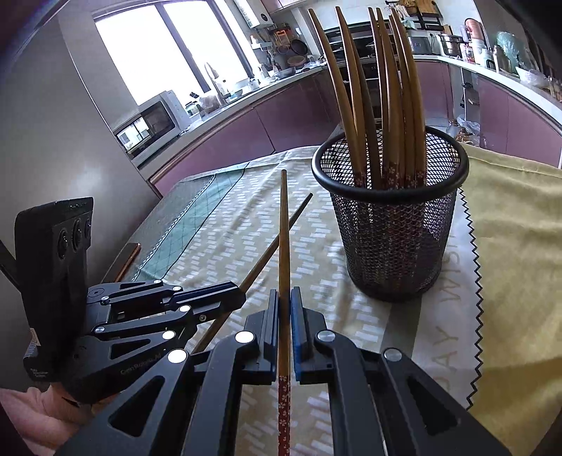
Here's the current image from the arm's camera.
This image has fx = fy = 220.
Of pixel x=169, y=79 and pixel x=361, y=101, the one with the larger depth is pixel x=169, y=79.
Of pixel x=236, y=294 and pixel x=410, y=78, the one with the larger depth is pixel x=236, y=294.
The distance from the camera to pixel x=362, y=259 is 12.4 centimetres.
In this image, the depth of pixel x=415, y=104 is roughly 9.4 centimetres.
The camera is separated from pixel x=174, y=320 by 11.1 centimetres.
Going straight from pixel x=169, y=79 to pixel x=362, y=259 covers 184.8 centimetres.
